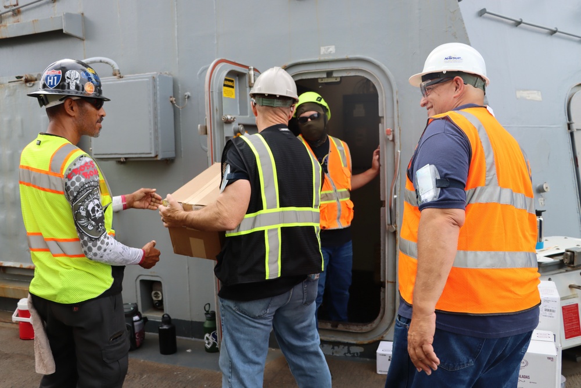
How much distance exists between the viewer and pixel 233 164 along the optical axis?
2.22 meters

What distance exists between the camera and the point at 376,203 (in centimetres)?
602

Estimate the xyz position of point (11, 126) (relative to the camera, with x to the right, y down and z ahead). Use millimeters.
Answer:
(-2899, -701, 4727)

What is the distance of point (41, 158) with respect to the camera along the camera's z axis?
7.06 feet

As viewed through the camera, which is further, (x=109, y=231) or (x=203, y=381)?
(x=203, y=381)

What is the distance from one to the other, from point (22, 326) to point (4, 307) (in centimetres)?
100

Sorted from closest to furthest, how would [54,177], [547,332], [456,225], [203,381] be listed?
1. [456,225]
2. [54,177]
3. [547,332]
4. [203,381]

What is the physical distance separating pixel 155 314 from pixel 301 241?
2.69 m

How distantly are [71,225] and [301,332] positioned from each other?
4.24 ft

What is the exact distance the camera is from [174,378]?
366 cm

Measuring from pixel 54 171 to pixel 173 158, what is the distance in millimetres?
2071

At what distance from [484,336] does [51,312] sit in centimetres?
198

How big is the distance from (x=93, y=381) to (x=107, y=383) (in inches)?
2.4

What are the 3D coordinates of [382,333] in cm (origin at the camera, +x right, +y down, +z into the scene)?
(75, 113, 370)

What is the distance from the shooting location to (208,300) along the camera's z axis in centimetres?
420

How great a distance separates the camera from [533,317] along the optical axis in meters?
1.84

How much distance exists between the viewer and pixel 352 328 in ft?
12.4

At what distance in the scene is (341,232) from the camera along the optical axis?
394 centimetres

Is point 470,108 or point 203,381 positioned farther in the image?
point 203,381

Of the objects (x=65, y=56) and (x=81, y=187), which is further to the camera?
(x=65, y=56)

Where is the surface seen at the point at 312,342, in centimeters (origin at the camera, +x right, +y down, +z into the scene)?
(12, 81, 248)

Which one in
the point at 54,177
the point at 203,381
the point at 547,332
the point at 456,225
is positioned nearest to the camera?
the point at 456,225

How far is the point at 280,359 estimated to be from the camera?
3883 millimetres
